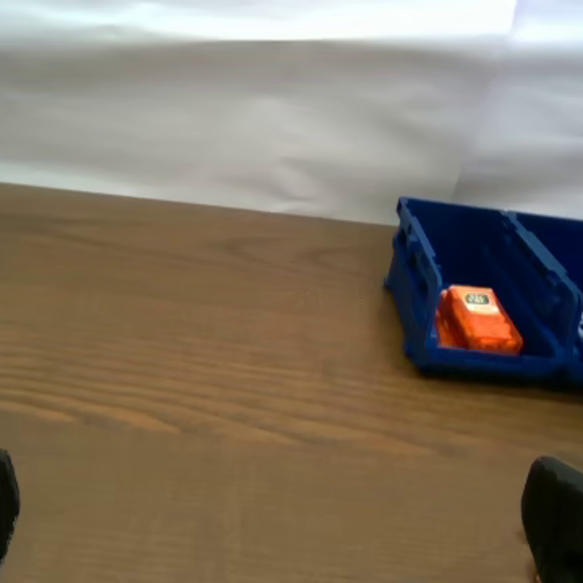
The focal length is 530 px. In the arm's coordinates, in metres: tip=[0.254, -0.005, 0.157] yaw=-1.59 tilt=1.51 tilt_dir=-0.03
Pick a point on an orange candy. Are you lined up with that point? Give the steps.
Orange candy: pixel (473, 323)
Going straight down, the gripper lands: below the picture
Error right in the picture ≈ 0.153 m
Error up in the picture ≈ 0.255 m
Picture right, in the arm's axes = (cos(yaw), sin(yaw)) = (cos(-1.59), sin(-1.59)) = (-0.019, -1.000)
Picture up, in the arm's axes = (-sin(yaw), cos(yaw)) = (1.000, -0.019)
Move = error right × picture right + error up × picture up = 0.153 × (-0.019, -1.000) + 0.255 × (1.000, -0.019) = (0.252, -0.158) m
New position = tip + move = (0.254, -0.005) + (0.252, -0.158) = (0.506, -0.163) m
Length of the move = √(0.252² + (-0.158)²) = 0.297 m
Lined up (within 0.02 m)? 0.297 ≥ 0.02, so no
